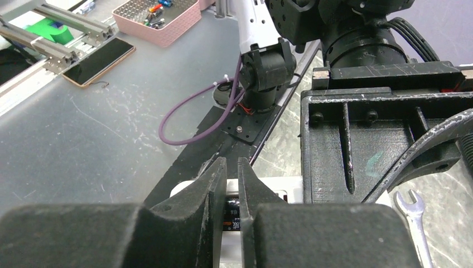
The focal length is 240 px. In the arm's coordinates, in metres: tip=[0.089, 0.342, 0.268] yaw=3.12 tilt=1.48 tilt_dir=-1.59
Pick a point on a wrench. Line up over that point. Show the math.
Wrench: pixel (411, 210)
Spot straight below the gripper: (234, 245)
Offset right in the picture ≈ 0.283 m
Offset up in the picture ≈ 0.050 m
Picture right, in the arm's axes = (cos(yaw), sin(yaw)) = (cos(3.12), sin(3.12)) = (-1.000, 0.022)
Picture up, in the arm's axes = (-sin(yaw), cos(yaw)) = (-0.022, -1.000)
Move = offset right × picture right + offset up × picture up = 0.283 × (-1.000, 0.022) + 0.050 × (-0.022, -1.000) = (-0.284, -0.044) m
Target = tip + move = (0.089, 0.342) + (-0.284, -0.044) = (-0.195, 0.298) m
Length of the move = √((-0.284)² + (-0.044)²) = 0.287 m
Lined up already (within 0.02 m)? 0.287 ≥ 0.02, so no
